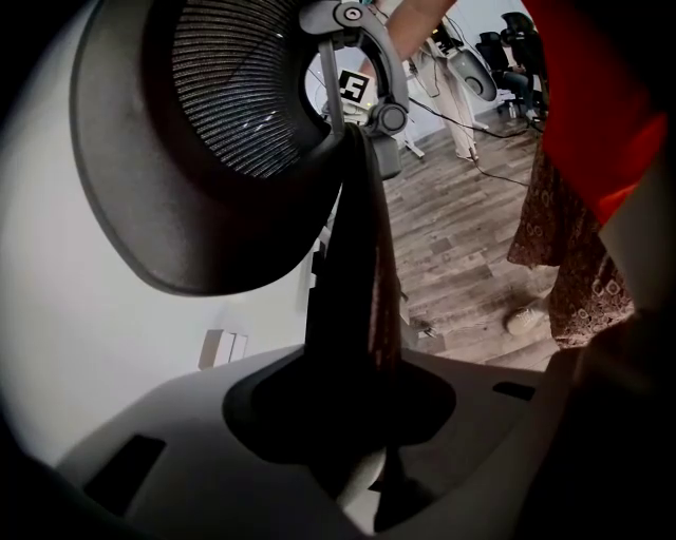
How far off is point (415, 284) from whoever took this picture? I need it in millimetres. A rough figure will do.
Answer:
1012 millimeters
Now determine: point (428, 325) or point (447, 165), which is farther from the camera?
Answer:
point (447, 165)
Point (447, 270) is how far from the camera? I need it in millimetres. A rough figure will do.
Answer:
902 millimeters
how far between point (454, 283) and point (447, 270)
I need it in millimetres. A rough figure will do.
Answer:
98 millimeters
which is deeper point (447, 206) or point (427, 165)
Answer:
point (427, 165)
Estimate, in the real 3D scene, the distance from point (428, 325) to point (447, 206). I need it in millimetres. A rough figure will do.
Answer:
916 millimeters
Could you tell me how far apart point (427, 165) and point (415, 284) really are? I need it in millimetres. A rough figure will do.
Answer:
1333 millimeters
